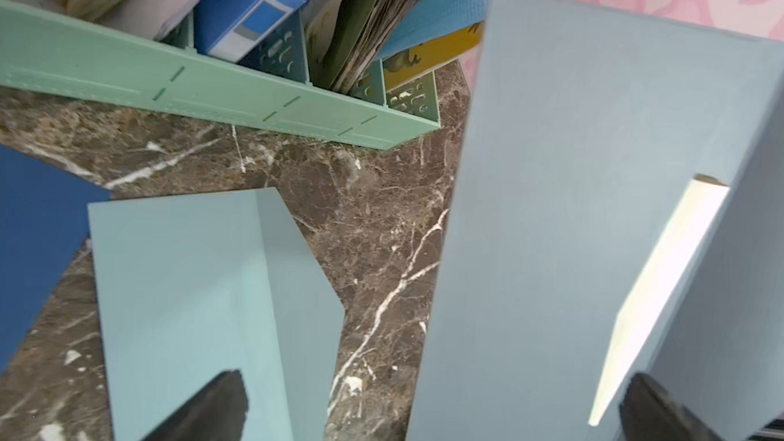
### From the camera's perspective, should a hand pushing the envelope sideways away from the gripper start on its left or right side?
left

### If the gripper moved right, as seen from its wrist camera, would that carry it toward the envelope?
yes

